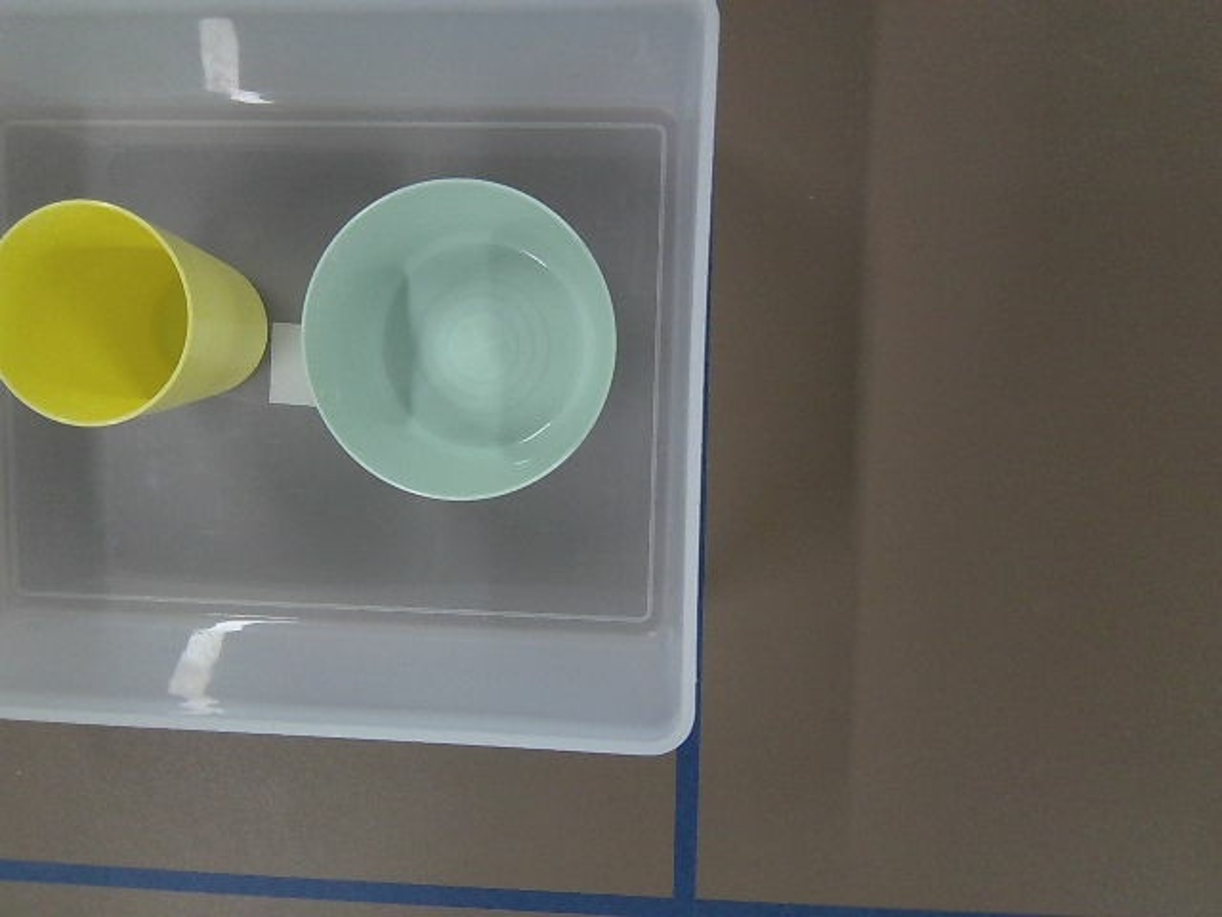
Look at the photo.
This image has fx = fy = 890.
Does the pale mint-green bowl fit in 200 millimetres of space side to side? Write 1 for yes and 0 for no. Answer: 1
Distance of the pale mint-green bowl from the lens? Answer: 381 millimetres
